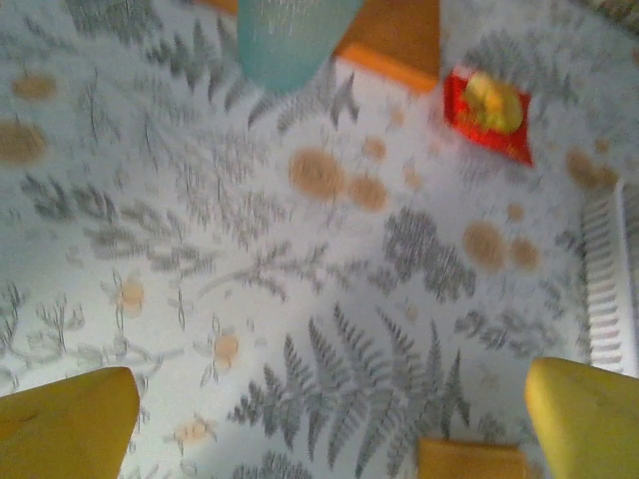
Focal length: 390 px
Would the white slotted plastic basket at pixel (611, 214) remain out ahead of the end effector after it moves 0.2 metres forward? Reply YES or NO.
YES
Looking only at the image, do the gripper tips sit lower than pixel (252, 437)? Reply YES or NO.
NO
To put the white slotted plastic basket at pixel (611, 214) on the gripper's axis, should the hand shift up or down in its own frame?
down
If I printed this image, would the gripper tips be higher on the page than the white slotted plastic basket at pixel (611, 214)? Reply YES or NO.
NO
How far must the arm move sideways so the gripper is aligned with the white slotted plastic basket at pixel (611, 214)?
24.3 centimetres to the right
